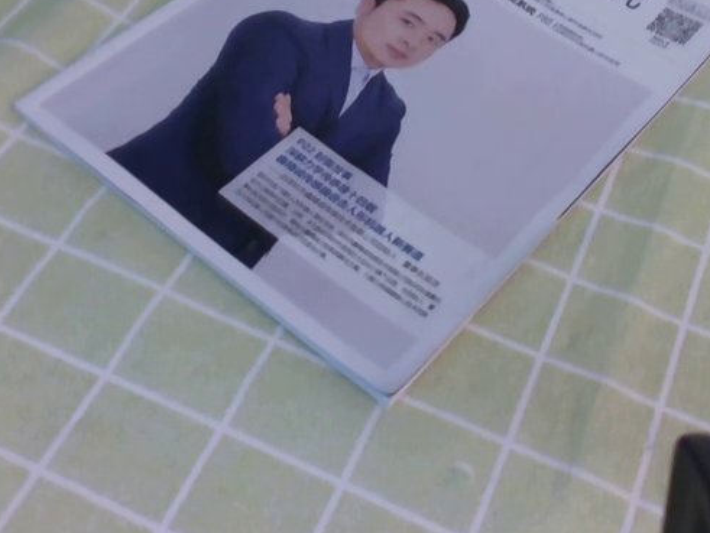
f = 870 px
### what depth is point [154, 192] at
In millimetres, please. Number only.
372

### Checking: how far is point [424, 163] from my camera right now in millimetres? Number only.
389

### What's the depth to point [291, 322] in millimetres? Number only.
343

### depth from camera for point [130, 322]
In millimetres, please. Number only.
341

